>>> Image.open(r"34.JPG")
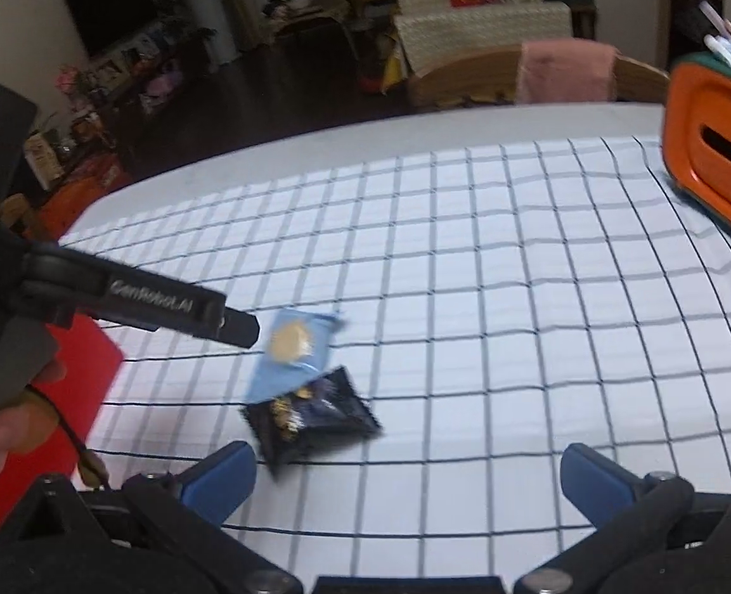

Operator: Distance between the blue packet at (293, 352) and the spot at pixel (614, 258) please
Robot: 10.3in
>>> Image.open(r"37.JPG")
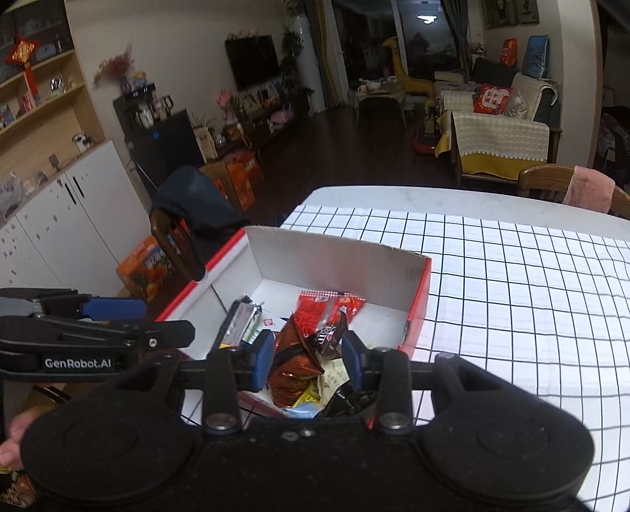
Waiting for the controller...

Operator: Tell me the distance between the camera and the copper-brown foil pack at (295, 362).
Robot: 11.7in
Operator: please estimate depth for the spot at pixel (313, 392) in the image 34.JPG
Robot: 11.4in
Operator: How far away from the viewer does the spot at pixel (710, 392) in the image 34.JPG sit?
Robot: 9.6in
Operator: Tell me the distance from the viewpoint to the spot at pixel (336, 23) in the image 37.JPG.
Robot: 135.1in
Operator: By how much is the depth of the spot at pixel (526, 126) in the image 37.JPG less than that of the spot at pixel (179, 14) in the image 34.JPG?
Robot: 91.7in
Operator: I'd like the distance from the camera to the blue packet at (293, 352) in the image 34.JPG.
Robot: 13.2in
